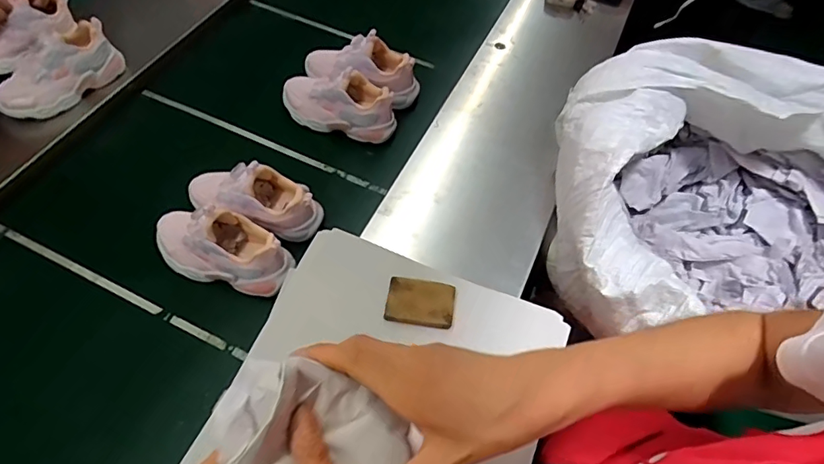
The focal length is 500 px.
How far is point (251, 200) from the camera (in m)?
0.658
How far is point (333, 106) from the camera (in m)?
0.785
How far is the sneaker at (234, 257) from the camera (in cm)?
65.0
